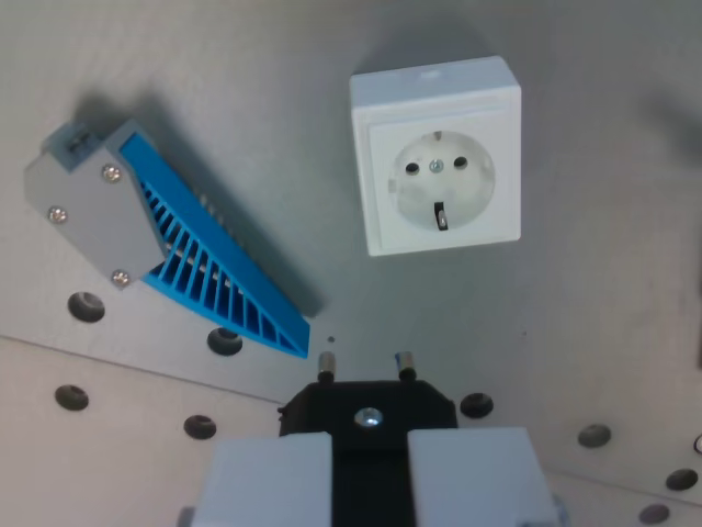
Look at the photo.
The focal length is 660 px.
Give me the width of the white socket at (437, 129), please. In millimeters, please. 60mm.
